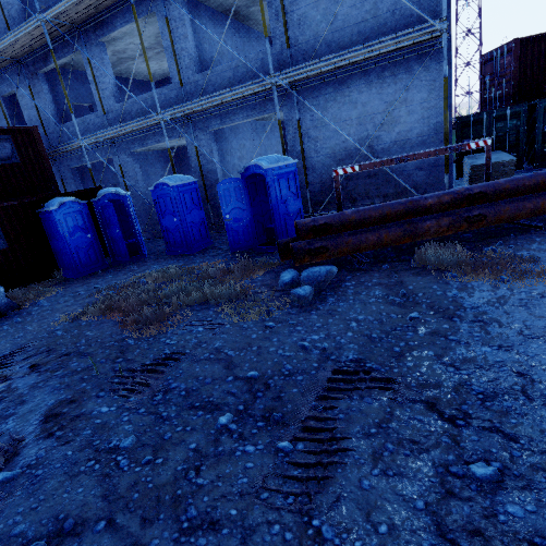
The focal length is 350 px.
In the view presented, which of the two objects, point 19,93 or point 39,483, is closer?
point 39,483

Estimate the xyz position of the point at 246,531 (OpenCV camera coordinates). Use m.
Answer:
(-0.18, 1.76, 2.33)

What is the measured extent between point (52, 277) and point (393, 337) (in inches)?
437

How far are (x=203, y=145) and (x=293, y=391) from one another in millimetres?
11173

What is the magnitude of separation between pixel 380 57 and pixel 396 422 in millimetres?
9670

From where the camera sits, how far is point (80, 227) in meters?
10.7

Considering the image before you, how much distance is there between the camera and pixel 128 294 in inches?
293

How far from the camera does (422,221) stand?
7.34m

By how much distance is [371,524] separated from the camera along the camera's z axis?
225 centimetres

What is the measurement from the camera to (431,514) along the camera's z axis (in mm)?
2262

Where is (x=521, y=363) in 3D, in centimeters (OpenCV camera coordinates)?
(246, 90, 357)

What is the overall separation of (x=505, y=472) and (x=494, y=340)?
185 cm

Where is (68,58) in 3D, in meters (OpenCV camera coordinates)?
(-8.40, -8.76, 14.06)

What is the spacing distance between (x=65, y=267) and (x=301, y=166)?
826 cm

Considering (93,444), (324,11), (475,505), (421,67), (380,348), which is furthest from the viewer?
(324,11)

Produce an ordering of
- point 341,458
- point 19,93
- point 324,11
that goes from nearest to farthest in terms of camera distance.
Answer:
point 341,458 → point 324,11 → point 19,93

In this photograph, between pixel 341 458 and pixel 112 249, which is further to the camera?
pixel 112 249

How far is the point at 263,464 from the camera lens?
287cm

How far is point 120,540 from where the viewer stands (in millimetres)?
2417

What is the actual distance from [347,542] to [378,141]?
404 inches

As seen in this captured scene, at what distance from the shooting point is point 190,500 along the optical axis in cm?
263

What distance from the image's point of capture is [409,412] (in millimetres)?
3156
